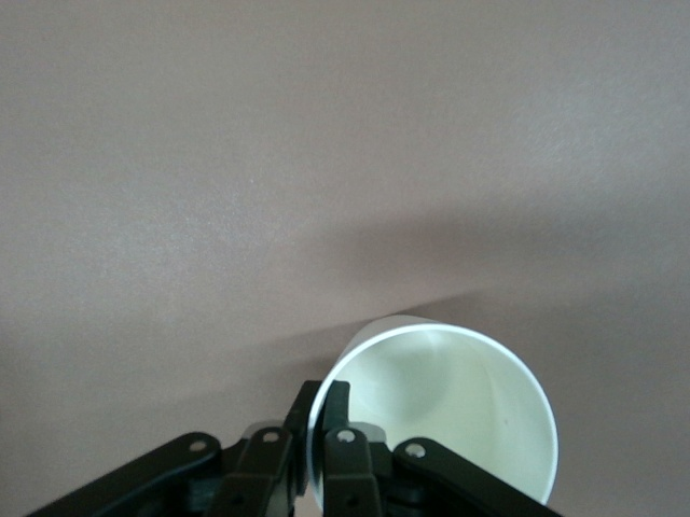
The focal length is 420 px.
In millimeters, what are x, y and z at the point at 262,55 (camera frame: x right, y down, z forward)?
(-41, -100, 200)

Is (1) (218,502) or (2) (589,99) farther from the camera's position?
(2) (589,99)

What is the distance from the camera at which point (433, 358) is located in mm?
205

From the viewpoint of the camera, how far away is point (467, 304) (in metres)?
0.205

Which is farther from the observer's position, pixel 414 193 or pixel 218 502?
pixel 414 193

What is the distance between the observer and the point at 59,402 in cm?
21.4

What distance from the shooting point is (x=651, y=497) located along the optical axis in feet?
0.684

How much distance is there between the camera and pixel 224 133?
7.99 inches

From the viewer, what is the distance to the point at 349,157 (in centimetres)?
20.2

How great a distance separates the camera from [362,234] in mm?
204

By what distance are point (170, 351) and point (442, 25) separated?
0.683 feet

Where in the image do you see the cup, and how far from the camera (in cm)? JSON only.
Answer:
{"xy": [452, 403], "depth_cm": 19.8}

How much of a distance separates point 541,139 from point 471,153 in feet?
0.112

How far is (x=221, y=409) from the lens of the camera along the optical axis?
21.2 centimetres

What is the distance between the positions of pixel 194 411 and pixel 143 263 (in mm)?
80

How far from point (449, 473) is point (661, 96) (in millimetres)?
204

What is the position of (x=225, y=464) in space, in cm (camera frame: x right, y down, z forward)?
(-3.3, 5.4, 11.1)

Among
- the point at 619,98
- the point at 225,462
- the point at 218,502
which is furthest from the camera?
the point at 619,98
